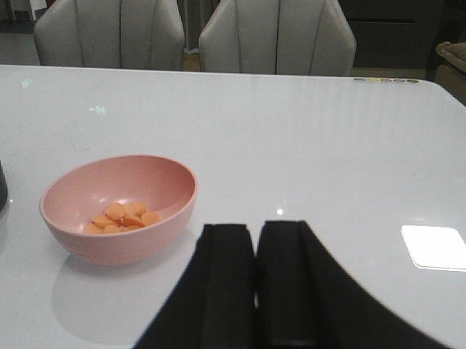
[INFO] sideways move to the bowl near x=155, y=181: 99 millimetres to the left
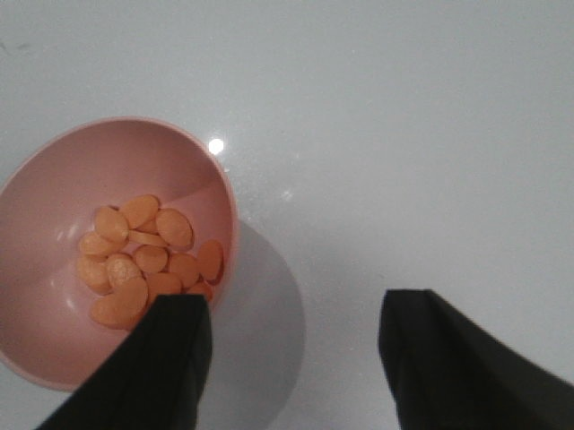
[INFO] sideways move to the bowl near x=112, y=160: 102 millimetres to the left
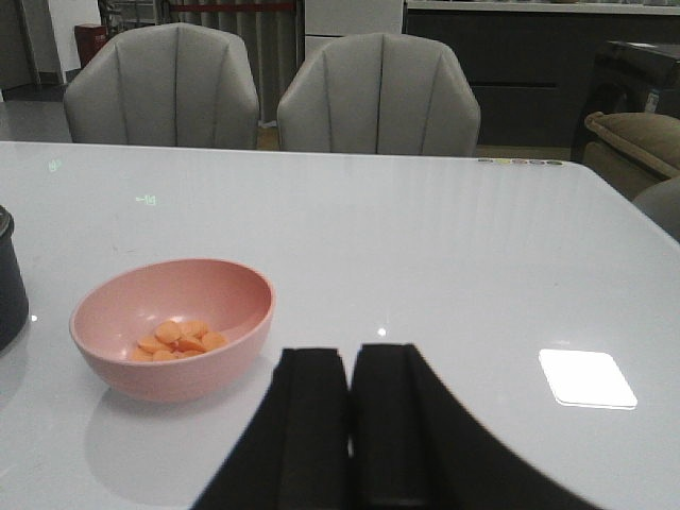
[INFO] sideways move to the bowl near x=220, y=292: 99 millimetres to the left
